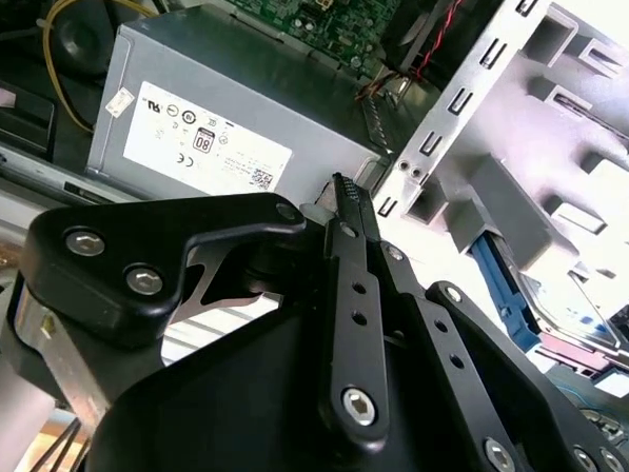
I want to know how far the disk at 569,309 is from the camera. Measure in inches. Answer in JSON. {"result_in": 12.3}
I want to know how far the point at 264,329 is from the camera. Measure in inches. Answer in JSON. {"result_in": 3.3}
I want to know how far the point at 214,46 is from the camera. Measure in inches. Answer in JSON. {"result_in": 8.7}
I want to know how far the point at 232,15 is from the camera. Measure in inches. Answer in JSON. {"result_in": 12.1}
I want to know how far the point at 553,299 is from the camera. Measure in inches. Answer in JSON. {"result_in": 12.3}
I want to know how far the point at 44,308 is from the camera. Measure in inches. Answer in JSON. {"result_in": 3.0}
